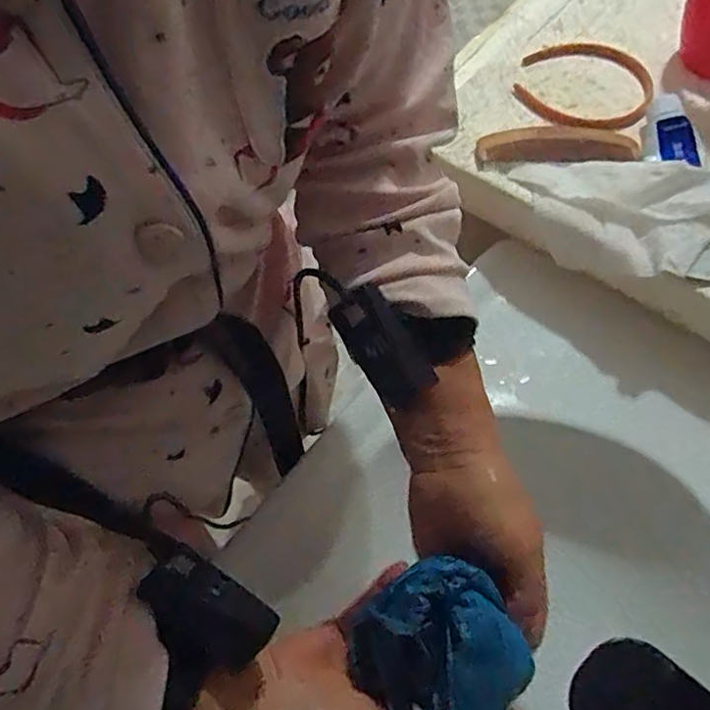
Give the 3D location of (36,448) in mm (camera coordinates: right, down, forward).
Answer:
(-175, 51, 332)

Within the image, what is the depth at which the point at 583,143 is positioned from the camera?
22.95 inches

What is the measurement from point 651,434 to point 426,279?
31.2 cm

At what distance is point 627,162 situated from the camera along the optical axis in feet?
1.81

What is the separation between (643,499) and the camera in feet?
1.72

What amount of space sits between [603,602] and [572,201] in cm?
36.2

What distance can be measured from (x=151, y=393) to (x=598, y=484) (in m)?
0.40

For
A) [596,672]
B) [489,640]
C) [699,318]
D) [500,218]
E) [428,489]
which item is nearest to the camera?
[596,672]

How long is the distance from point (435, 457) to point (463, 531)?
4.5 centimetres

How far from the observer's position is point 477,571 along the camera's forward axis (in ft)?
1.11

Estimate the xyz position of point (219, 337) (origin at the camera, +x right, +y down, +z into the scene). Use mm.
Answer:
(-84, -11, 374)

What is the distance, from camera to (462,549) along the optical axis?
34.7cm

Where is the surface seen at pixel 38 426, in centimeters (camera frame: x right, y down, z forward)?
(-17.1, 3.9, 32.7)

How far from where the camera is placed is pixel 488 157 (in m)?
0.58

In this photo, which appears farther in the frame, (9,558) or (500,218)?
(500,218)

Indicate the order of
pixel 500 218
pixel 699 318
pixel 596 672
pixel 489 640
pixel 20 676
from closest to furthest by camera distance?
pixel 596 672
pixel 20 676
pixel 489 640
pixel 699 318
pixel 500 218

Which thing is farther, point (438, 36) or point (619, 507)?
point (619, 507)

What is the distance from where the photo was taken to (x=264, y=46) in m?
0.23

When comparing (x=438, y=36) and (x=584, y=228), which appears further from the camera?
(x=584, y=228)

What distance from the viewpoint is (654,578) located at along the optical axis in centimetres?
51.4

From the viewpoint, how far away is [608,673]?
0.25 metres

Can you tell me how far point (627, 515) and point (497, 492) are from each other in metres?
0.25

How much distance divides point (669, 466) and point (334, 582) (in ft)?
1.01
